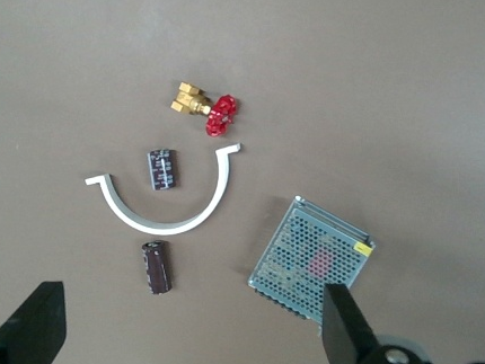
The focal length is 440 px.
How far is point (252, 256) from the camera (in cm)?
55.2
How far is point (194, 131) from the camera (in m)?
0.55
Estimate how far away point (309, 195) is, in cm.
53.2
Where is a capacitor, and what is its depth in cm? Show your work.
Pixel: (157, 267)
Edges: (153, 241), (162, 293)
Size in the image = √((162 − 153)² + (293 − 241)²) = 53 px
Real size ≈ 6.6 cm
Depth = focal length × real size / size in the image = 440 × 6.6 / 53 = 54.8 cm
